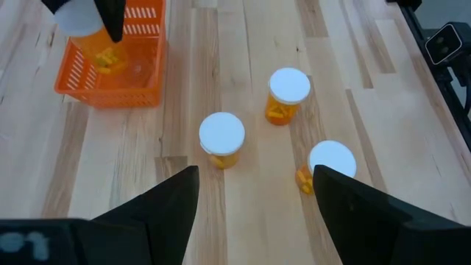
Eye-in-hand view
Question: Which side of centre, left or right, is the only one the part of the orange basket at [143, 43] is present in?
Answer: left

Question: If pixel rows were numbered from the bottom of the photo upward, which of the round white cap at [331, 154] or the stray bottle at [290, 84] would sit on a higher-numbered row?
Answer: the stray bottle

